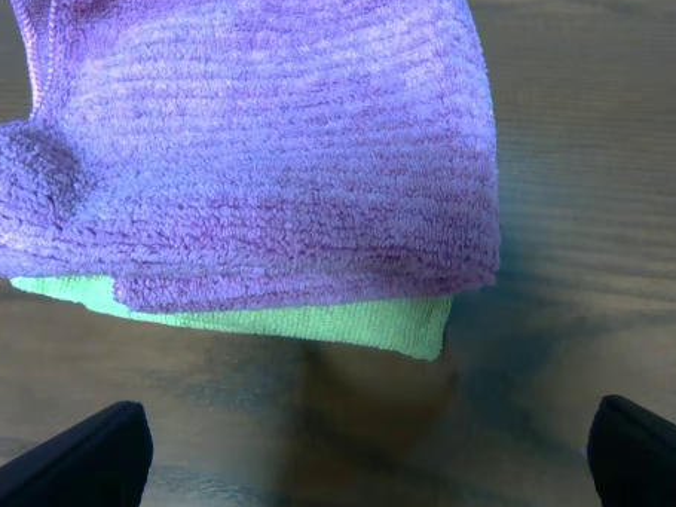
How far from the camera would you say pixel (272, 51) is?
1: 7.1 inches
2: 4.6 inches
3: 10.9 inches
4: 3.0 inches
1
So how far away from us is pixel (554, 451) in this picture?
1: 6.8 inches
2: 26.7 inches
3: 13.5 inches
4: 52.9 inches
1
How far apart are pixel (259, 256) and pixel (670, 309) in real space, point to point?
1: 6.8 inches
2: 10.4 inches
1
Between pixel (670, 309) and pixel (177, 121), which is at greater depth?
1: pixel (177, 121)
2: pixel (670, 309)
2
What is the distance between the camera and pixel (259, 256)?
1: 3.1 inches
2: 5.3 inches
2
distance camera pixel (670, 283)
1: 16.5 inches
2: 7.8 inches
2
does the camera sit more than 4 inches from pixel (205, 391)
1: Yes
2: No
1
